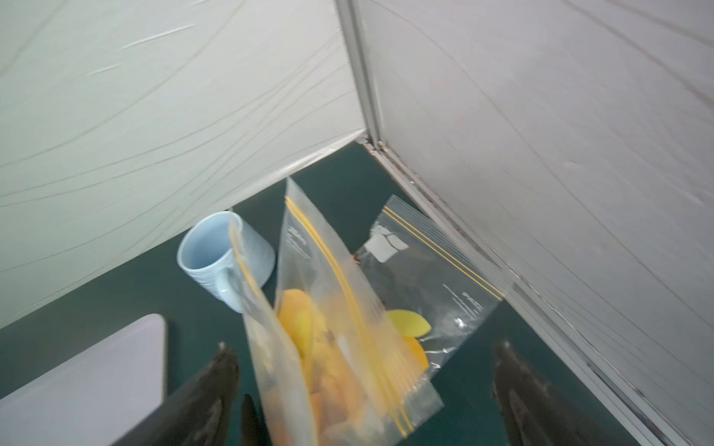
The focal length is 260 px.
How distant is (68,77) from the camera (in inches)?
13.77

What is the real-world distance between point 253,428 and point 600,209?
0.38m

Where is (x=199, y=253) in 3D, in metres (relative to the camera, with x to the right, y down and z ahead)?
(-0.228, 0.040, 0.381)

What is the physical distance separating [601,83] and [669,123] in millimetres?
45

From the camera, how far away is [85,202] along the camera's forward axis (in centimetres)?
45.2

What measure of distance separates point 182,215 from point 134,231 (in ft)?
0.28

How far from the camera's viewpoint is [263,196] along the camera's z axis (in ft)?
1.76

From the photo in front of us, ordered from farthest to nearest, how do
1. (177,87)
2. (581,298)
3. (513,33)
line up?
(177,87) > (581,298) > (513,33)

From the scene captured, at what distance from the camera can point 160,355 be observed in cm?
37.6

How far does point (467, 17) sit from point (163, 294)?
56.7 cm

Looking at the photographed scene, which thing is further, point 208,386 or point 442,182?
point 442,182

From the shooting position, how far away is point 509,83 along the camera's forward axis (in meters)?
0.24

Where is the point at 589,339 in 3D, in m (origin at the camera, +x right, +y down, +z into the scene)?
(0.246, 0.115, 0.268)

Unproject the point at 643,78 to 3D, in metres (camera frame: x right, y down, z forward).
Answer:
(0.174, -0.082, 0.149)

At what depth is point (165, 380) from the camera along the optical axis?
353mm

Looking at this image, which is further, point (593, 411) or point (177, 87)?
point (177, 87)

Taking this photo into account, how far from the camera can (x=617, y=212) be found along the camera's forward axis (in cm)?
19.7

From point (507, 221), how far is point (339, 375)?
261mm

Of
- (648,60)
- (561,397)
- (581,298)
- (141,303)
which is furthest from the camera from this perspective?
(141,303)

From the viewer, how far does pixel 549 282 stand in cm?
30.0

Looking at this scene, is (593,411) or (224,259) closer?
(593,411)

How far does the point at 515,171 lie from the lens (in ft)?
0.92

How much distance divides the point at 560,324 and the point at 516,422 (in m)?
0.28
